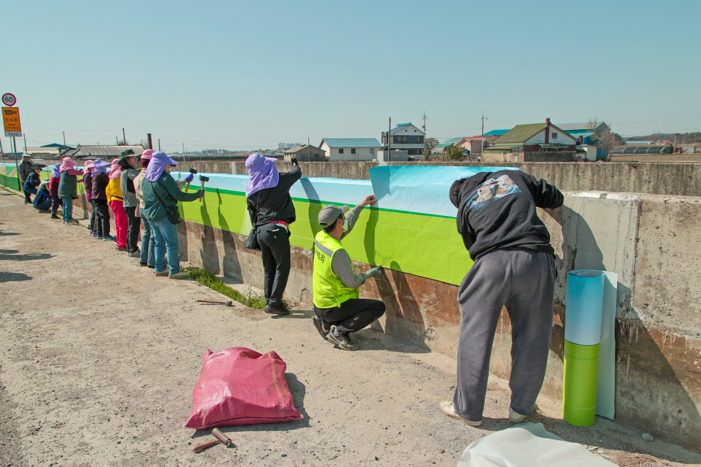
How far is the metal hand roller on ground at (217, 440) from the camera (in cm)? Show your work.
Opposite edges: (192, 449), (231, 443)
True size ≈ 23.5 cm
Apparent size = sqrt((231 - 192)^2 + (449 - 443)^2) = 39 px
Focal length ≈ 440 px
Distance = focal length * true size / apparent size = 440 * 23.5 / 39 = 265.1 cm
